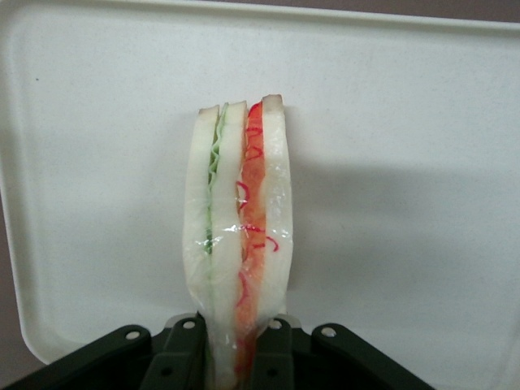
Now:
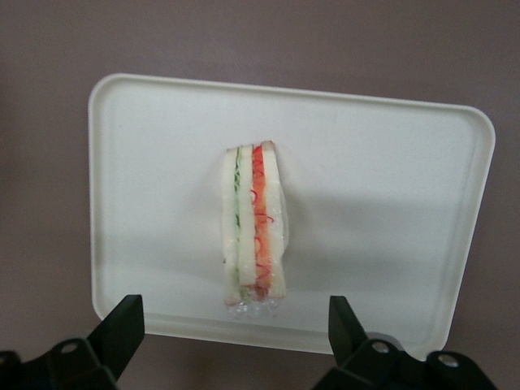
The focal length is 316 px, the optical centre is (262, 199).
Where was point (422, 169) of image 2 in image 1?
[507, 139]
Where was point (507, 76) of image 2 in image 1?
out of view
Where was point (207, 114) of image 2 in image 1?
[168, 57]
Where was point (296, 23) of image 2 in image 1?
out of view
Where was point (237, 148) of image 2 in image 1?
[218, 107]
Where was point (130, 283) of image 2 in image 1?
[73, 308]
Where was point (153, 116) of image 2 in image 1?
[86, 62]
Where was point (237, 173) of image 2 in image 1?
[216, 150]
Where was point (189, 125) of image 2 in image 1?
[141, 75]
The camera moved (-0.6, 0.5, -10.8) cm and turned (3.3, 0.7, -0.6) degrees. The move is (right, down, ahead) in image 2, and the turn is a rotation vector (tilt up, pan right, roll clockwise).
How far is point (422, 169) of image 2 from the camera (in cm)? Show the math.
Same point in image 1: (507, 139)
Lens distortion: small
Without the rotation = (507, 139) rotated by (-3.3, -0.7, 0.6) degrees = (499, 161)
Disparity in x = 499 − 422 = 77 px
Pixels from centre = 499 − 262 = 237 px
Depth = (focal length × move right − pixels from centre × move ahead) / disparity = (316 × (-0.6) − 237 × (-10.8)) / 77 = (-189.6 − (-2559.6)) / 77 = 2370 / 77 = 30.8 cm
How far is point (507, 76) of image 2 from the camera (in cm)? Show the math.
Same point in image 1: out of view, so can't triangulate
Estimated depth ≈ 28.6 cm
